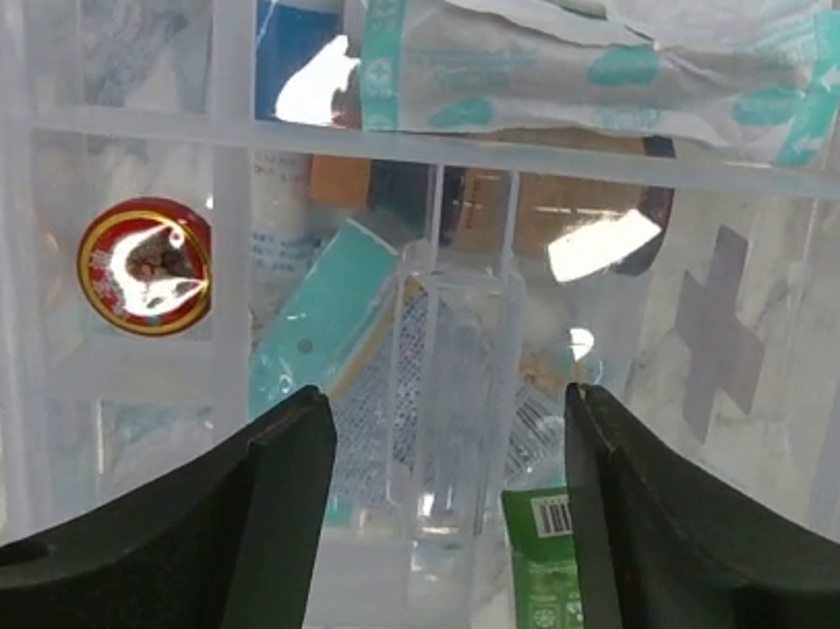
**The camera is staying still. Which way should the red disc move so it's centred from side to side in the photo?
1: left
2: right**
2

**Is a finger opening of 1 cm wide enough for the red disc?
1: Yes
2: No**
2

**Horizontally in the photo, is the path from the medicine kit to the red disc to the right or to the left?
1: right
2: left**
2

